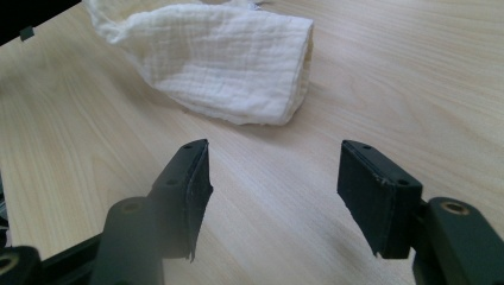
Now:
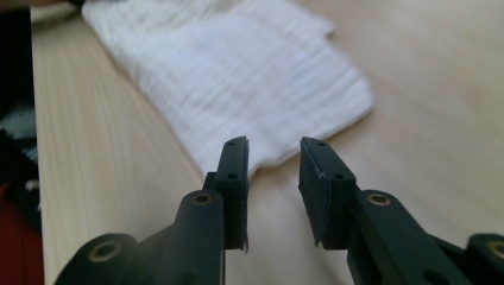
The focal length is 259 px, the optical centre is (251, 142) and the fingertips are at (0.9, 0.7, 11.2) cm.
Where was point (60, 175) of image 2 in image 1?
[27, 200]
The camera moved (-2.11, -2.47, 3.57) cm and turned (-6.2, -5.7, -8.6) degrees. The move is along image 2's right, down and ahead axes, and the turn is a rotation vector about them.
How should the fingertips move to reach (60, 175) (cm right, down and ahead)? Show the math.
Same point in image 1: (27, 200)
Lens distortion: small
With the camera's turn undone = (27, 200) rotated by (6.2, 5.7, 8.6) degrees = (67, 139)
Shift in y = 139 - 175 = -36 px
Pixels from centre = 139 - 142 = -3 px
Depth = (focal length * move down - pixels from centre * move ahead) / shift = (259 * (-2.47) - (-3) * 3.57) / (-36) = (-639.73 - (-10.71)) / (-36) = -629.02 / (-36) = 17.5 cm
Right of the camera ≈ -13.1 cm
Down from the camera ≈ 2.3 cm
From the fingertips = (right, down, depth) - fingertips = (-13.1, 2.3, 17.5) - (0.9, 0.7, 11.2) = (-14.0, 1.6, 6.3) cm
If I closed now, would that point be between the fingertips? no
